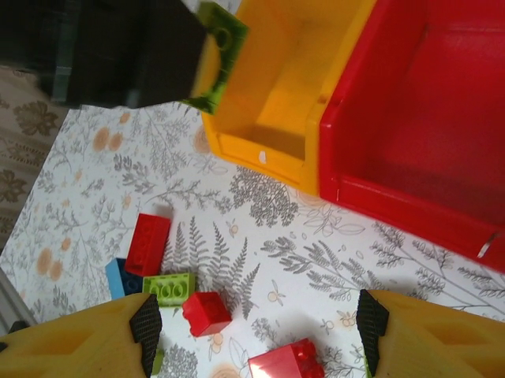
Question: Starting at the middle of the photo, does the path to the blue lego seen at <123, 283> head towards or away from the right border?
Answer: away from

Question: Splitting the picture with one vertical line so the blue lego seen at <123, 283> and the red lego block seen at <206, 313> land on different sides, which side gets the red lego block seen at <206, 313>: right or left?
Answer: right

